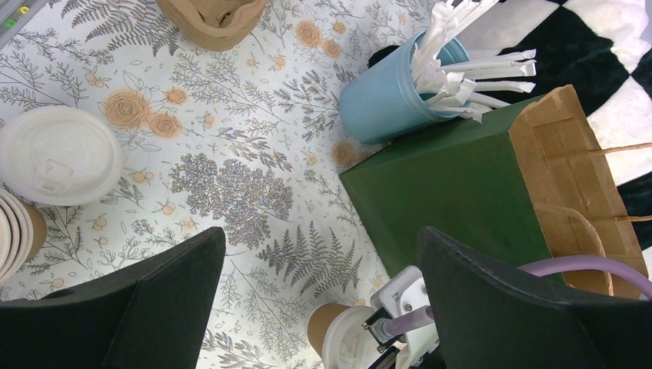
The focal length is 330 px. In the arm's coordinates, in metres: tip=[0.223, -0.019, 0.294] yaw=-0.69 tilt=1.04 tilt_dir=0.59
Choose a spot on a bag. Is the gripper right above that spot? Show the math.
Bag: pixel (503, 181)
Going straight down, the gripper lands at: (221, 222)
Offset right in the image: about 0.176 m
Offset up in the image: about 0.035 m
Image right, in the arm's axes = (cos(yaw), sin(yaw)) = (cos(-0.69), sin(-0.69)) = (0.771, -0.637)
Image up, in the arm's axes = (-sin(yaw), cos(yaw)) = (0.637, 0.771)
Move = offset right * image right + offset up * image up = 0.176 * (0.771, -0.637) + 0.035 * (0.637, 0.771) = (0.158, -0.085) m
Target = tip + move = (0.223, -0.019) + (0.158, -0.085) = (0.381, -0.104) m
Distance to move = sqrt(0.158^2 + (-0.085)^2) = 0.179 m
Lined up (within 0.02 m)? 0.179 >= 0.02, so no
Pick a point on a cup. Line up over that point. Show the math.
Cup: pixel (386, 111)
Going straight down, the gripper lands at: (221, 222)
Offset right in the image: about 0.177 m
Offset up in the image: about 0.138 m
Image right, in the arm's axes = (cos(yaw), sin(yaw)) = (cos(-0.69), sin(-0.69)) = (0.771, -0.637)
Image up, in the arm's axes = (-sin(yaw), cos(yaw)) = (0.637, 0.771)
Move = offset right * image right + offset up * image up = 0.177 * (0.771, -0.637) + 0.138 * (0.637, 0.771) = (0.224, -0.006) m
Target = tip + move = (0.223, -0.019) + (0.224, -0.006) = (0.447, -0.025) m
Distance to move = sqrt(0.224^2 + (-0.006)^2) = 0.224 m
Lined up before moving (within 0.02 m)? 0.224 >= 0.02, so no
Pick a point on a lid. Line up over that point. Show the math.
Lid: pixel (60, 146)
Going straight down, the gripper lands at: (221, 222)
Offset right in the image: about -0.157 m
Offset up in the image: about 0.072 m
Image right, in the arm's axes = (cos(yaw), sin(yaw)) = (cos(-0.69), sin(-0.69)) = (0.771, -0.637)
Image up, in the arm's axes = (-sin(yaw), cos(yaw)) = (0.637, 0.771)
Move = offset right * image right + offset up * image up = -0.157 * (0.771, -0.637) + 0.072 * (0.637, 0.771) = (-0.075, 0.156) m
Target = tip + move = (0.223, -0.019) + (-0.075, 0.156) = (0.148, 0.137) m
Distance to move = sqrt((-0.075)^2 + 0.156^2) = 0.173 m
Lined up before moving (within 0.02 m)? 0.173 >= 0.02, so no
